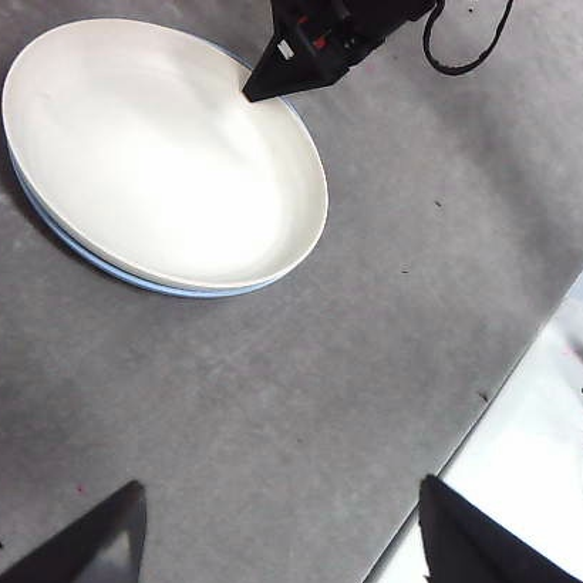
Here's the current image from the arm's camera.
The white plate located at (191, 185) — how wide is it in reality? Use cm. Approximately 20.1 cm
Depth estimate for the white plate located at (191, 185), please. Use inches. Approximately 16.6 in
